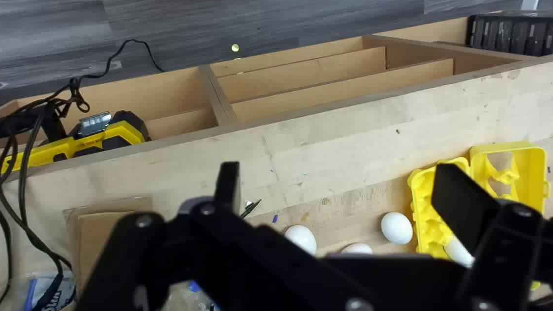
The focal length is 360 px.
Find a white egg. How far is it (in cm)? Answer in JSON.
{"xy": [396, 223], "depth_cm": 56.2}
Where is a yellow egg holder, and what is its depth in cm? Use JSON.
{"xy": [524, 175], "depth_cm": 57.9}
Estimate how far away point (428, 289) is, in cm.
8.5
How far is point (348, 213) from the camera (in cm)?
57.7
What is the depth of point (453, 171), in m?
0.147
